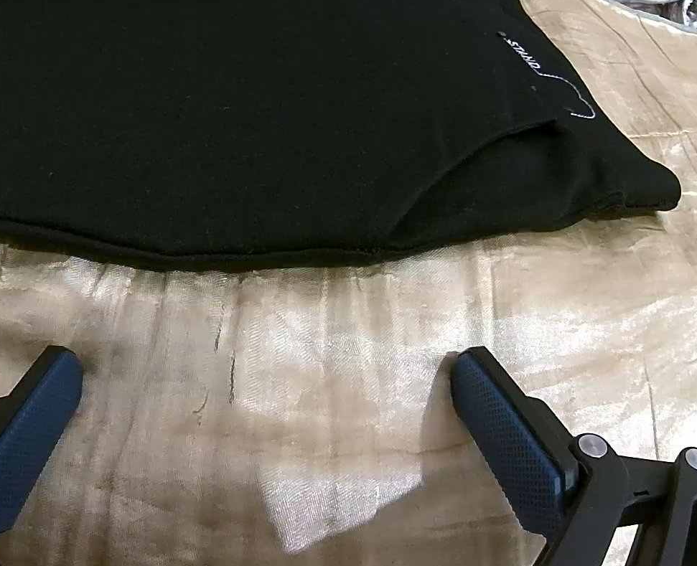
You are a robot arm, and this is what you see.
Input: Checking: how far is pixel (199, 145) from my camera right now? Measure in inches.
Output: 5.2in
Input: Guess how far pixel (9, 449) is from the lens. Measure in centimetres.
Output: 6.1cm
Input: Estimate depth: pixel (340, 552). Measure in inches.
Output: 3.5in
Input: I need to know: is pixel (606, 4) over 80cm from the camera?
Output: No
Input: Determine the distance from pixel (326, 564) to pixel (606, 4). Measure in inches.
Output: 20.1in
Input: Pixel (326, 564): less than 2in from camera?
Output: No
